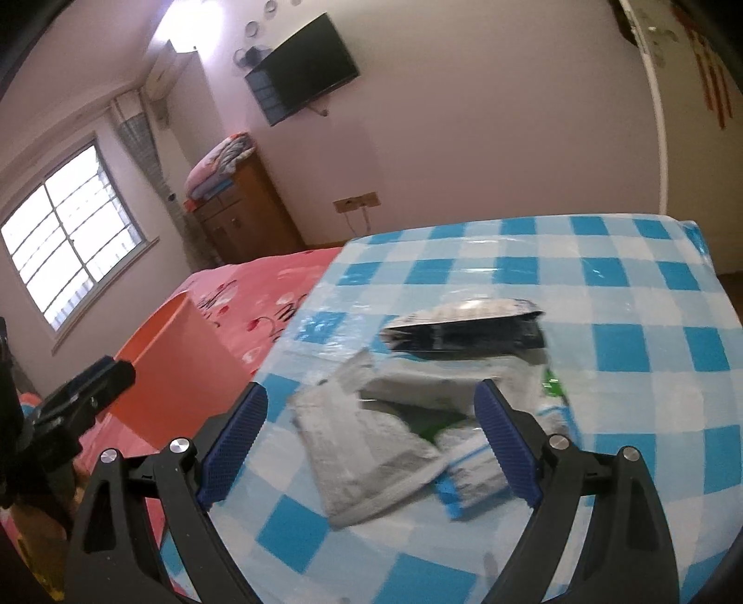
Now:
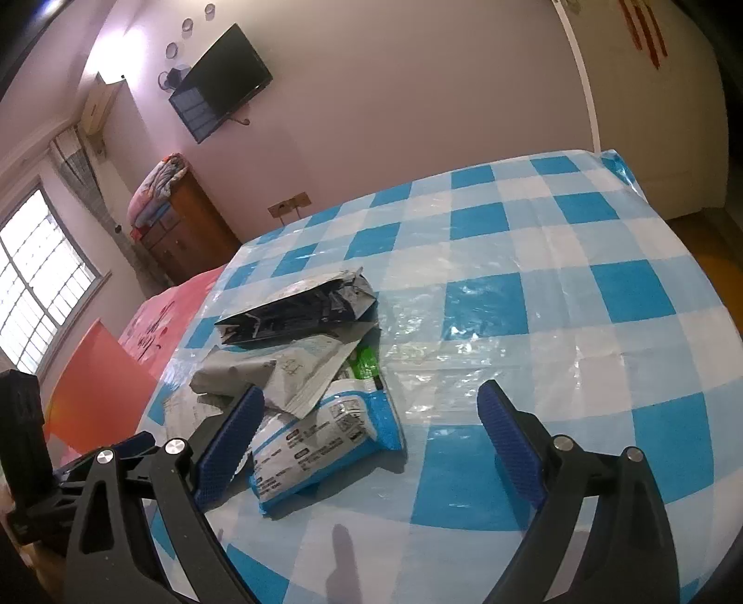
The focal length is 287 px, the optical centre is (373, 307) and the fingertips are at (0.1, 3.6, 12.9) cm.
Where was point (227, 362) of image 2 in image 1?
[433, 373]
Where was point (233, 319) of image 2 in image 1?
[411, 328]
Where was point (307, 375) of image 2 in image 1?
[523, 392]
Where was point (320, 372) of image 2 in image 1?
[530, 390]
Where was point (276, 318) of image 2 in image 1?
[462, 333]
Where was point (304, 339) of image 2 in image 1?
[499, 358]
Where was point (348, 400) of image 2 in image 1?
[555, 414]
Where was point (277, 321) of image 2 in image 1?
[464, 337]
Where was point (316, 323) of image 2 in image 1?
[509, 345]
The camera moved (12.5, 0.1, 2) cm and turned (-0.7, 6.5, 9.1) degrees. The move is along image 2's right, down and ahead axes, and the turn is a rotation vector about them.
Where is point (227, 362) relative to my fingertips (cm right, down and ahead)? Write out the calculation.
Same point in image 1: (433, 373)
Lens distortion: too large to triangulate
Depth: about 17.5 cm
Right of the camera: about -10.0 cm
Down from the camera: about 3.7 cm
Offset = (right, down, depth) - fingertips = (-10.0, 3.7, 17.5) - (0.1, 3.6, 12.9) = (-10.1, 0.1, 4.6) cm
Would closing now pinch that exact spot? no
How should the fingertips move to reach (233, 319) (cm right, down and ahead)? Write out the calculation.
Same point in image 1: (411, 328)
Lens distortion: too large to triangulate
Depth: about 22.1 cm
Right of the camera: about -11.8 cm
Down from the camera: about 1.0 cm
Offset = (right, down, depth) - fingertips = (-11.8, 1.0, 22.1) - (0.1, 3.6, 12.9) = (-11.9, -2.6, 9.2) cm
Would closing now pinch that exact spot? no
